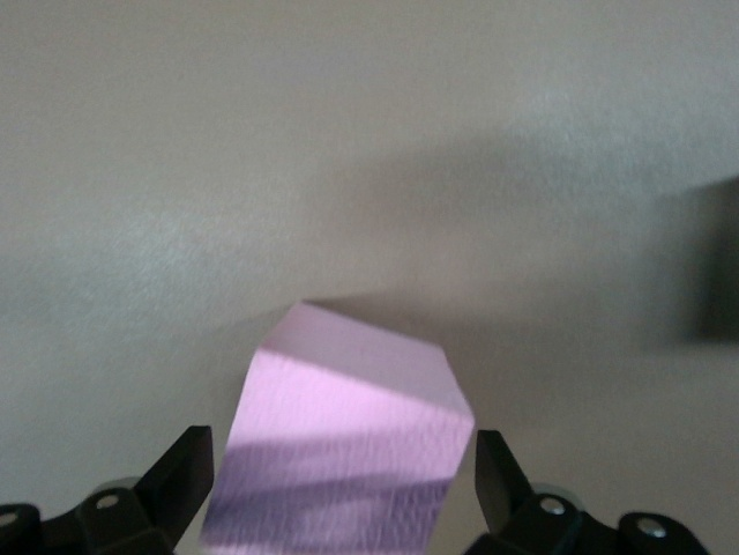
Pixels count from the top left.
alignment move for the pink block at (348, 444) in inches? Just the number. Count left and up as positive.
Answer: [-0.2, 0.9]
